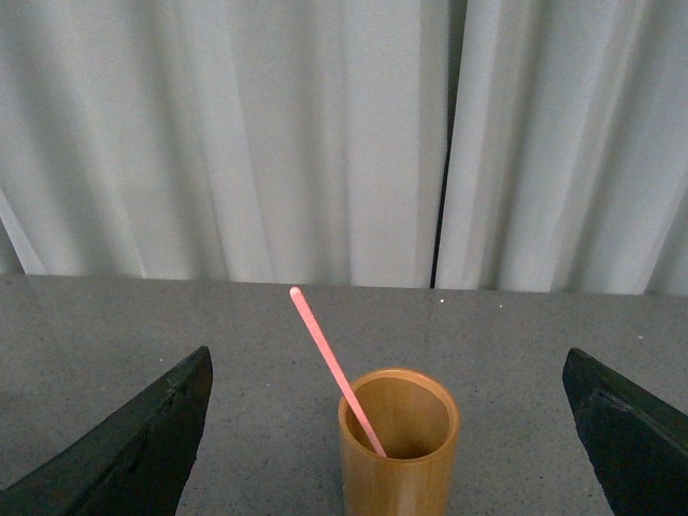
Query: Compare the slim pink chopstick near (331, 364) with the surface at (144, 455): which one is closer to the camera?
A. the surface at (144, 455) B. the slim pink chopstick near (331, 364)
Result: A
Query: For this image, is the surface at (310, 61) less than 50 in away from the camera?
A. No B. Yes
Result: B
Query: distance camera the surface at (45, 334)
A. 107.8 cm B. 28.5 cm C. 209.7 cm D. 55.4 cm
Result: D
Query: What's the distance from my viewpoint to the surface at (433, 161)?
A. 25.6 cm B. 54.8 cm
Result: B
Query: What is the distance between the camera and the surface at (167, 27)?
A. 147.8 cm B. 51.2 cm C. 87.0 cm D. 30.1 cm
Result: B
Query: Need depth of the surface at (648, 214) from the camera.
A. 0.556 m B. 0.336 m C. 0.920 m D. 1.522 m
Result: A
